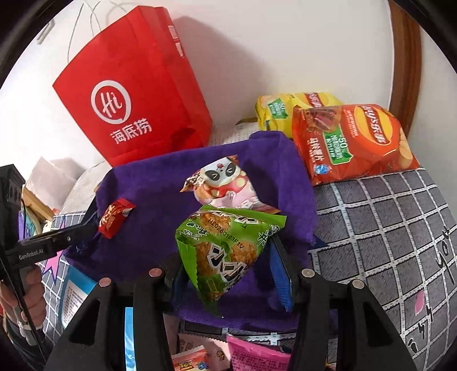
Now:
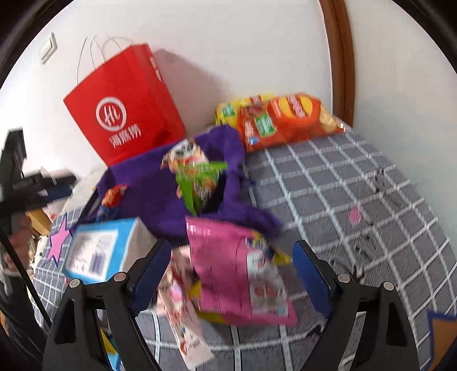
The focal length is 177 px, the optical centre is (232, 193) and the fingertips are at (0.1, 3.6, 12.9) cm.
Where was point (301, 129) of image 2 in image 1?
[379, 159]
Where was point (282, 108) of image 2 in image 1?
[359, 123]
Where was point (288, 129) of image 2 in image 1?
[366, 157]
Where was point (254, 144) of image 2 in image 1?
[322, 174]
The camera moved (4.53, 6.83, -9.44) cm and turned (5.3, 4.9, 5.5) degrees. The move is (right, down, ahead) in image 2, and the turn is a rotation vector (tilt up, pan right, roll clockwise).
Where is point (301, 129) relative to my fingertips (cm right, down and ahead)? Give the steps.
Same point in image 1: (379, 159)
Lens distortion: too large to triangulate
Estimated depth ≈ 27.1 cm
Right of the camera ≈ 11.8 cm
Down from the camera ≈ -11.1 cm
Offset = (right, down, depth) - fingertips = (11.8, -11.1, 27.1) - (0.1, 3.6, 12.9) = (11.7, -14.7, 14.2) cm
Would closing now pinch that exact spot? no
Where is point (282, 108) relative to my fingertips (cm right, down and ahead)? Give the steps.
Same point in image 1: (359, 123)
Lens distortion: too large to triangulate
Estimated depth ≈ 28.1 cm
Right of the camera ≈ 9.0 cm
Down from the camera ≈ -15.4 cm
Offset = (right, down, depth) - fingertips = (9.0, -15.4, 28.1) - (0.1, 3.6, 12.9) = (8.9, -19.0, 15.2) cm
Would closing now pinch that exact spot? no
